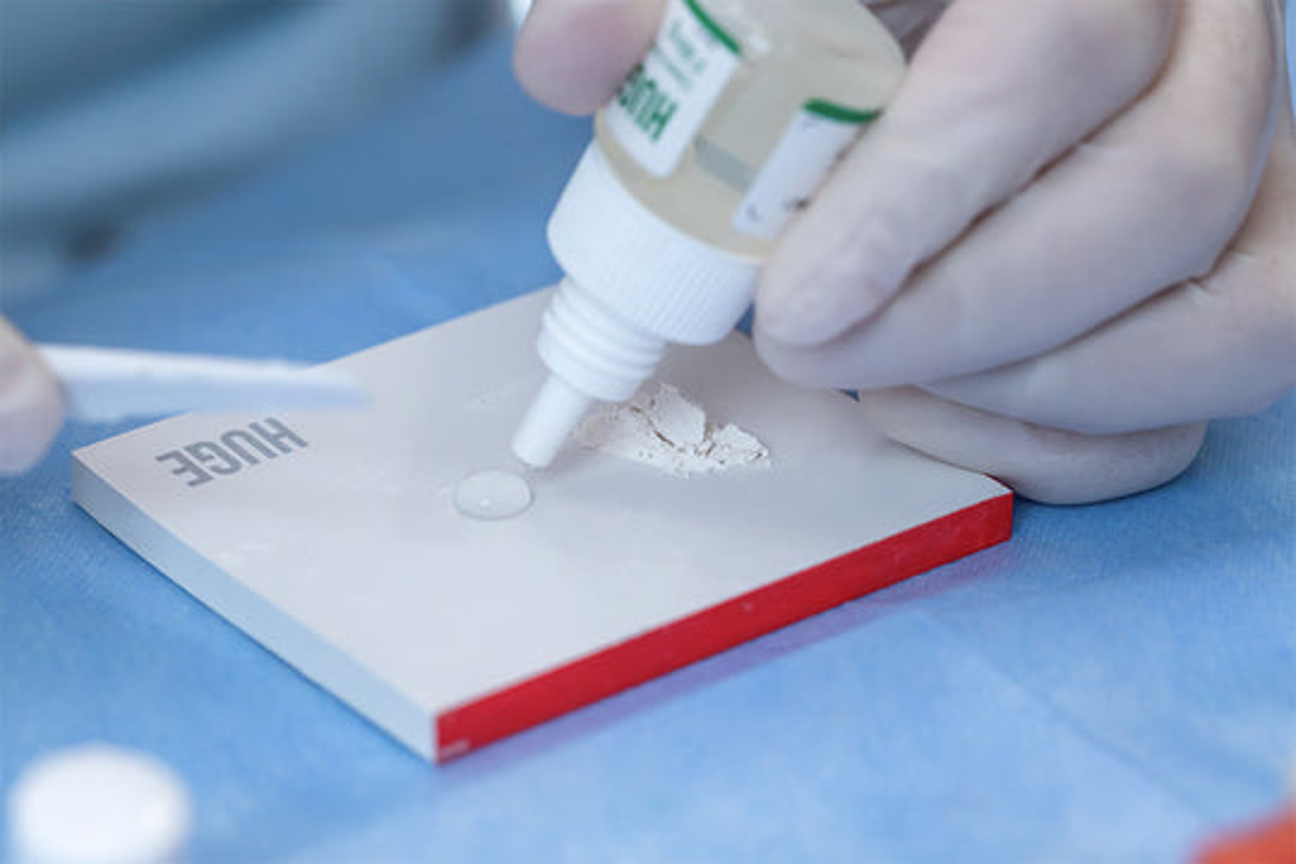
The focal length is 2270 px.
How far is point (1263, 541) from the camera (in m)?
0.27
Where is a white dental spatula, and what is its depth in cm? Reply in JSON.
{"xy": [188, 382], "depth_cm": 22.8}
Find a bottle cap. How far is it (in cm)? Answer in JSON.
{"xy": [620, 301], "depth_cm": 24.0}
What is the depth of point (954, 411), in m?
0.27
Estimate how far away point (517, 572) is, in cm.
24.5
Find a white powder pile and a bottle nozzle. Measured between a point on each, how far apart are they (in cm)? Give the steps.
White powder pile: at (668, 435), depth: about 27.0 cm
Bottle nozzle: at (550, 421), depth: about 25.5 cm
Offset across the image: about 1.3 cm
Depth offset = 27.0 - 25.5 = 1.5 cm
Distance = sqrt(offset across the image^2 + depth offset^2) = sqrt(1.3^2 + 1.5^2) = 2.0 cm
